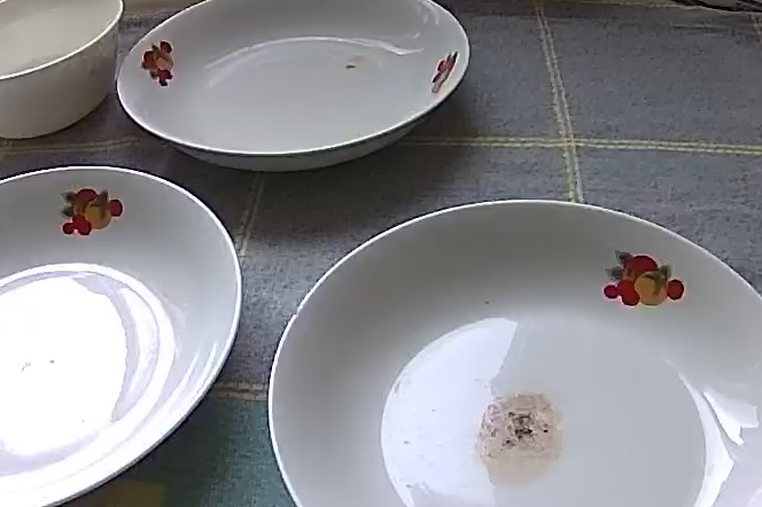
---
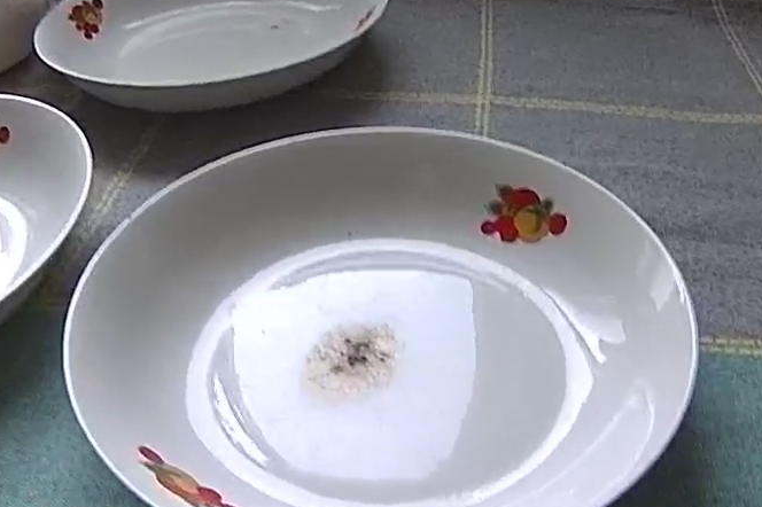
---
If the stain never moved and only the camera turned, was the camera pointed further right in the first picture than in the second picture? no
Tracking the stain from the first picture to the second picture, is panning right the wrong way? yes
